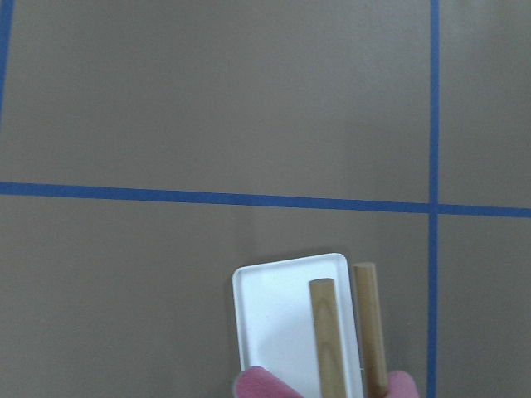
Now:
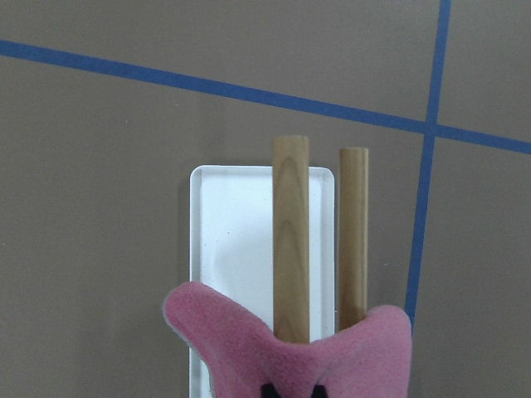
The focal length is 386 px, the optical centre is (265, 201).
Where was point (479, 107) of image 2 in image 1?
[472, 183]
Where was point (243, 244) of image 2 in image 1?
[281, 327]
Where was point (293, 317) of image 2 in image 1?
out of view
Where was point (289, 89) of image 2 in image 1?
[307, 191]
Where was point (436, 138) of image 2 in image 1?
[439, 215]
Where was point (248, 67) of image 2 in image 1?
[271, 177]
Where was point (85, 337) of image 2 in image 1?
out of view
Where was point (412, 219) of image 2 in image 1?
[424, 288]
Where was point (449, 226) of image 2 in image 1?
[456, 290]
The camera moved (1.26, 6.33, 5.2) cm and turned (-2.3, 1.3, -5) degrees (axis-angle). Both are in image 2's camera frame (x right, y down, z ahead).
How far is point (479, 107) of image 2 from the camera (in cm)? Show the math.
In image 1: (472, 183)
Lens distortion: small
Without the rotation = (472, 183) rotated by (2.3, -1.3, 5) degrees = (463, 185)
Shift in y = 185 − 107 = 78 px
Pixels from centre = 185 − 201 = -16 px
Depth = (focal length × move down − pixels from centre × move ahead) / shift = (386 × 6.33 − (-16) × 5.2) / 78 = (2443.38 − (-83.2)) / 78 = 2526.58 / 78 = 32.4 cm
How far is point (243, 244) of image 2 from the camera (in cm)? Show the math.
In image 1: (281, 327)
Lens distortion: small
Without the rotation = (281, 327) rotated by (2.3, -1.3, 5) degrees = (262, 311)
Shift in y = 311 − 244 = 67 px
Pixels from centre = 311 − 201 = 110 px
Depth = (focal length × move down − pixels from centre × move ahead) / shift = (386 × 6.33 − 110 × 5.2) / 67 = (2443.38 − 572) / 67 = 1871.38 / 67 = 27.9 cm
